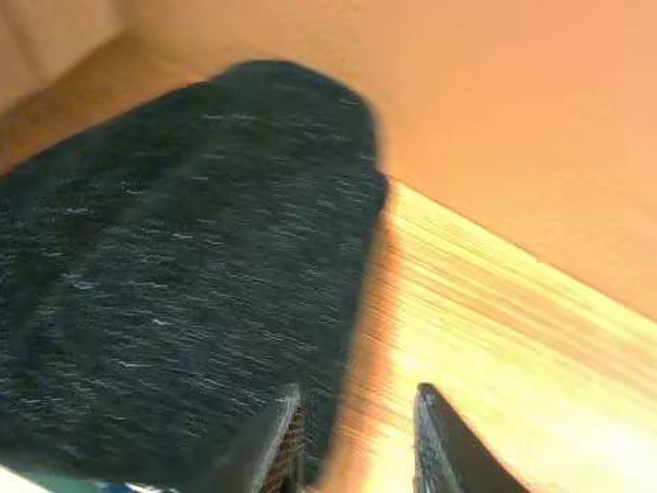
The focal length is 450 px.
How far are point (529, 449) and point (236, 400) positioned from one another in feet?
0.950

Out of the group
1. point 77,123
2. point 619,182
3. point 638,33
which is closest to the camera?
point 638,33

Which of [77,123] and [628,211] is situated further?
[77,123]

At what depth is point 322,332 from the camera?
0.283 metres

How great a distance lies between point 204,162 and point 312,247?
0.100m

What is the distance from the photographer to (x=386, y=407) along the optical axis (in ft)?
1.300

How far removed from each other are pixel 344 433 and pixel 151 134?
284mm

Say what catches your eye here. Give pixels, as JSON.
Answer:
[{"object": "black fuzzy garment", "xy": [143, 247]}]

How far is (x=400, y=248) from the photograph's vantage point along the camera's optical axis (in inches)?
18.63

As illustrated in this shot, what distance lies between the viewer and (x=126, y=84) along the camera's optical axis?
1.678ft

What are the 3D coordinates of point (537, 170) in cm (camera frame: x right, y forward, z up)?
(19.7, 40.3, 7.2)

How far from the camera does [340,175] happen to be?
1.085ft

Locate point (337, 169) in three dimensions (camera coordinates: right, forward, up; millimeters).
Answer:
(7, 333, 58)

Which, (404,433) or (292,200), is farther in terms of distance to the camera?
(404,433)

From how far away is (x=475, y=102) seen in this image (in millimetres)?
379

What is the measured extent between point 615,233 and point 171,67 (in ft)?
1.705

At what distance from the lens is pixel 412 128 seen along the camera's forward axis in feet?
1.444

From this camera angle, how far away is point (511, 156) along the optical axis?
40.6 centimetres
